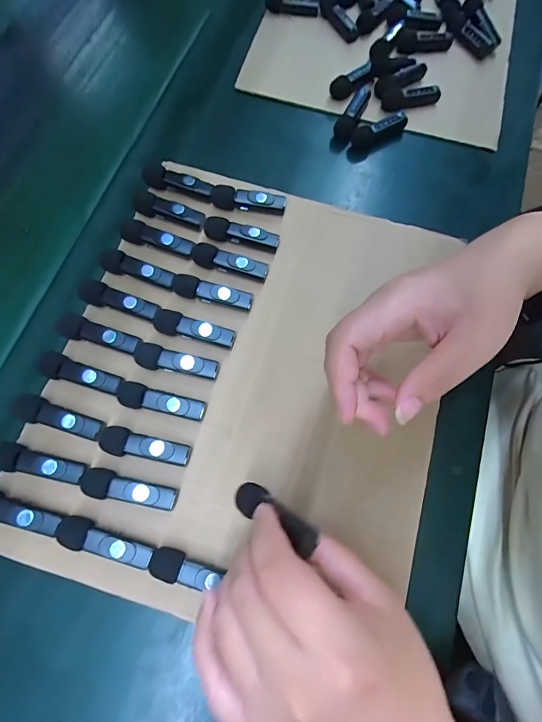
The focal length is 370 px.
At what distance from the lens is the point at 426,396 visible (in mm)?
190

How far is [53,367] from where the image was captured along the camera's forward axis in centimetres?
27.9

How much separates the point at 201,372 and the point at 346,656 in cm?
19.4

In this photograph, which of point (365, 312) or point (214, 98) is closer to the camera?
point (365, 312)

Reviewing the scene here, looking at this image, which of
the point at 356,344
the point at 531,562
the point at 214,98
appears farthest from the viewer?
the point at 214,98

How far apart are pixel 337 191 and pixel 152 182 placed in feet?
0.61

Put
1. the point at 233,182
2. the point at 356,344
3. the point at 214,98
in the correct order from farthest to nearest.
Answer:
the point at 214,98, the point at 233,182, the point at 356,344

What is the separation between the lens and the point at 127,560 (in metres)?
0.24

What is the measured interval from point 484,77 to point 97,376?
56.4 centimetres

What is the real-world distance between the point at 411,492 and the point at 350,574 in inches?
4.07

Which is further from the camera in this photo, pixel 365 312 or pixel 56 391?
pixel 56 391

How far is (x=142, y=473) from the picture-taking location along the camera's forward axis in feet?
0.88

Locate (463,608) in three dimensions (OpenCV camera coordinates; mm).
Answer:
(158, 203, 304)

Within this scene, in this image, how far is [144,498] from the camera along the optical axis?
25.2cm

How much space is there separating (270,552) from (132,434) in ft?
0.47

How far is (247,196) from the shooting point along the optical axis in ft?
1.07

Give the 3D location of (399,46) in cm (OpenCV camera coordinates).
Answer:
(14.9, -36.6, 43.2)

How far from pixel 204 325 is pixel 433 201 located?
0.27 metres

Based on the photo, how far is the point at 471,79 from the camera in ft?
1.50

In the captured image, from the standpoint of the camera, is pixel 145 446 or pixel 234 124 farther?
pixel 234 124

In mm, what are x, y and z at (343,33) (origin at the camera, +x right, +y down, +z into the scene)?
(85, -388, 440)

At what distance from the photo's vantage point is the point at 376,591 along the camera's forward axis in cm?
18.3

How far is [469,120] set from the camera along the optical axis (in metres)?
0.51
